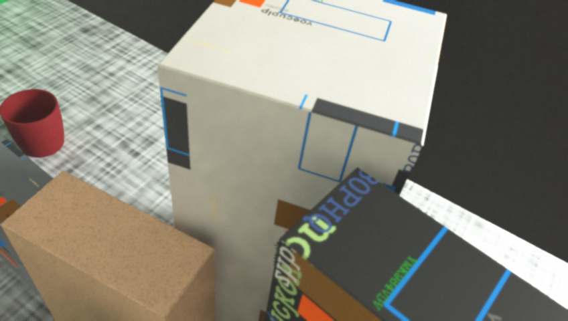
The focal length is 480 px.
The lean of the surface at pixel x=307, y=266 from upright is 1°.
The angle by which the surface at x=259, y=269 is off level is 90°.
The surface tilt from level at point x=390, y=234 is 0°.
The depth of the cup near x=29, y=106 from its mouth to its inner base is 1.8 inches.
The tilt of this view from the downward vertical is 42°.
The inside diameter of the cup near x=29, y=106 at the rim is 1.8 inches.
